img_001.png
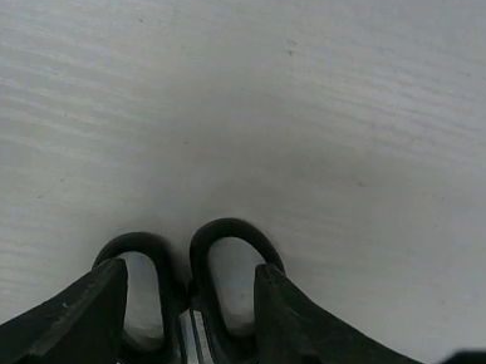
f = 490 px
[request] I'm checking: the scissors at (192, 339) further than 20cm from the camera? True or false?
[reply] false
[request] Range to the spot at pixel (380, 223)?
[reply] 16.3cm
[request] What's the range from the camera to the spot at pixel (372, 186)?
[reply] 15.9cm
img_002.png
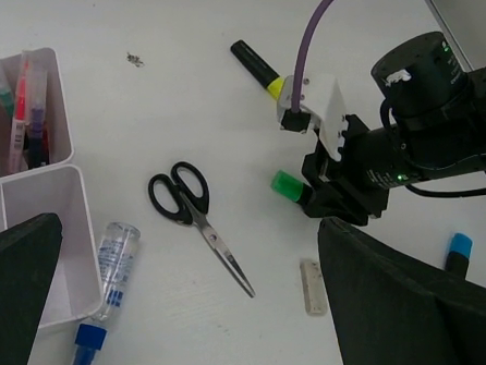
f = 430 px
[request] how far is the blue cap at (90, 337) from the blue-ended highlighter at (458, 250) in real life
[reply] 46.6cm
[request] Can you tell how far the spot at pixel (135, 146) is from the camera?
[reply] 44.0cm
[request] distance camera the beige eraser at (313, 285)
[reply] 45.7cm
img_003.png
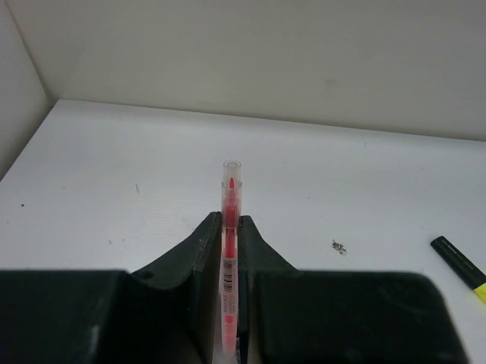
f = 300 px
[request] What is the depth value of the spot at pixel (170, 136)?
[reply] 51.3cm
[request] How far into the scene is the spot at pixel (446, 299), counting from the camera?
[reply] 36.4cm
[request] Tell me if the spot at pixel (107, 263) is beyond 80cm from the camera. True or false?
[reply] false
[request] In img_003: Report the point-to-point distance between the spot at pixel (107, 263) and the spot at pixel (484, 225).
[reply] 53.7cm
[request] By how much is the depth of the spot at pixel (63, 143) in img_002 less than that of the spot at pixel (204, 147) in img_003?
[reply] 20.9cm
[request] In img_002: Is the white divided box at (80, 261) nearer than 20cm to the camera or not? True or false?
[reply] false
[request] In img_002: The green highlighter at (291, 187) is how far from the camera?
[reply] 48.5cm
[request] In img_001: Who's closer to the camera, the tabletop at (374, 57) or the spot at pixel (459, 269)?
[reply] the tabletop at (374, 57)
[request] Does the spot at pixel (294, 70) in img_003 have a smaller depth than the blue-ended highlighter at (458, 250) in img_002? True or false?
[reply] true
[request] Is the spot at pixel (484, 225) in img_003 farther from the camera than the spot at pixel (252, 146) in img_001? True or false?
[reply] true
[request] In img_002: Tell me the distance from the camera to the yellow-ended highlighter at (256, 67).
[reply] 54.8cm
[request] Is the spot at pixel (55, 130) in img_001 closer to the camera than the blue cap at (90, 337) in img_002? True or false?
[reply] true
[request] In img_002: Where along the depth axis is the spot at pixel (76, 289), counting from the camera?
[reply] 32.2cm
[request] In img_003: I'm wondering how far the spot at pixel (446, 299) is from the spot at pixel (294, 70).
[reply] 39.2cm
